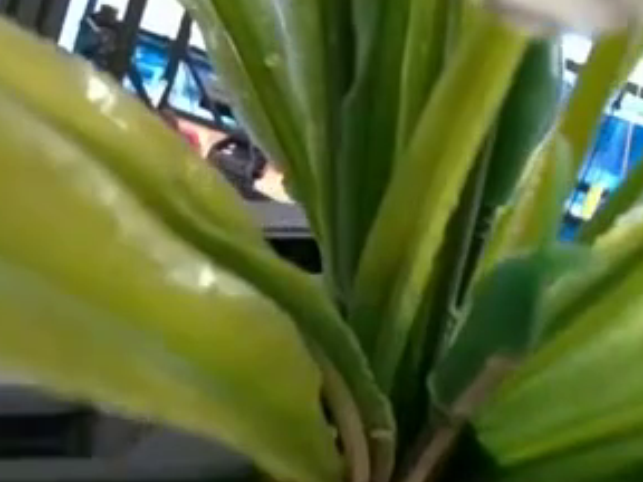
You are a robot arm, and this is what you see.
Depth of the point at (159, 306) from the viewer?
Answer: Approximately 65 millimetres.
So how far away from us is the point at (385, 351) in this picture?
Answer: It's about 85 millimetres away.
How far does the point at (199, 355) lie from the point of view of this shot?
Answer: Approximately 67 millimetres.
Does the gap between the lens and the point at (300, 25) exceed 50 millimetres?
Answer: Yes
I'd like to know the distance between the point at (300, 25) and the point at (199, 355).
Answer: That's roughly 35 millimetres.
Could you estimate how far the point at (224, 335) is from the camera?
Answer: Looks like 68 millimetres.
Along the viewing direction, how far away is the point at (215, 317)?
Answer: Around 68 millimetres.
